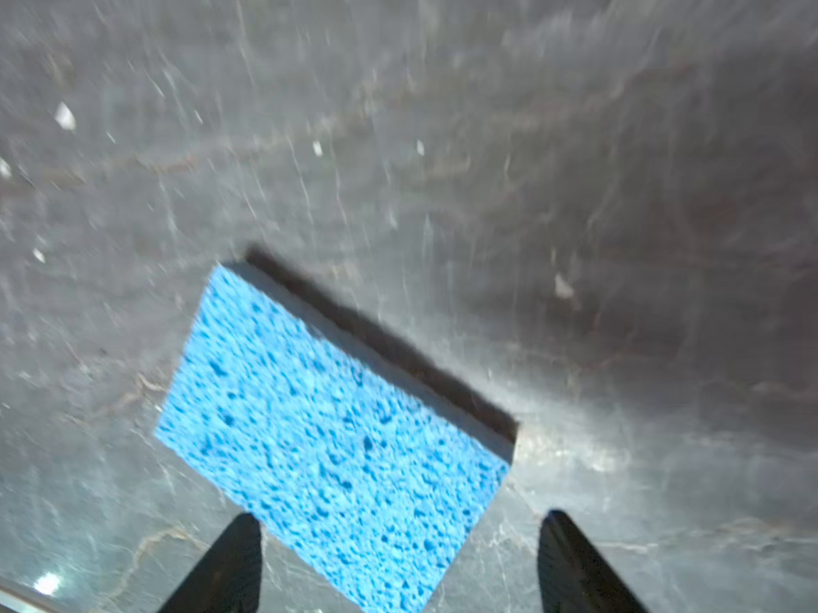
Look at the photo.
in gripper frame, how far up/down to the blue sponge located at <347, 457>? 1.5 inches down
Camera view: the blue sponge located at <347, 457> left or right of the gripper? left
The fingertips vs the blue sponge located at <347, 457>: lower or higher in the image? lower
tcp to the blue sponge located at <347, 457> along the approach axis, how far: 2.3 inches
